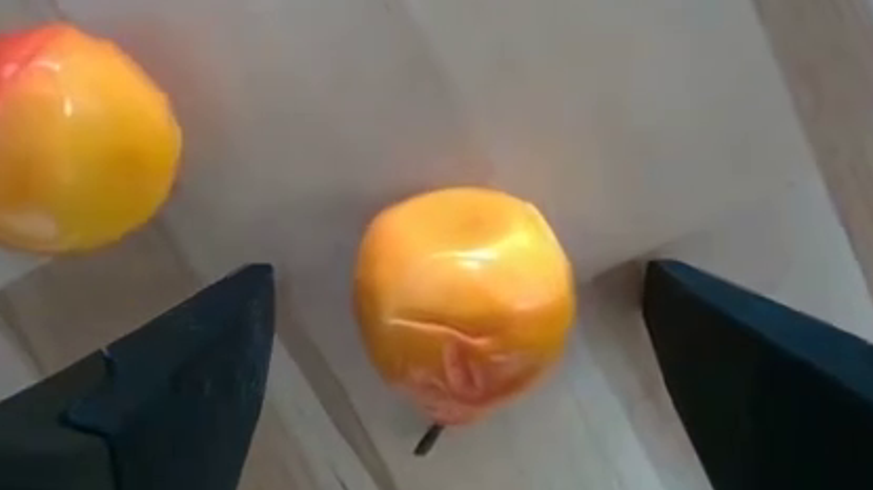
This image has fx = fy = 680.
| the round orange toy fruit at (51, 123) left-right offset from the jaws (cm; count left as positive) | +5 |
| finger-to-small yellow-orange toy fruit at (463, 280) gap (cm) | 2 |
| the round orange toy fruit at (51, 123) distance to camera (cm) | 8 |
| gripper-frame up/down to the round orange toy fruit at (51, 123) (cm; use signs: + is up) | +3 |
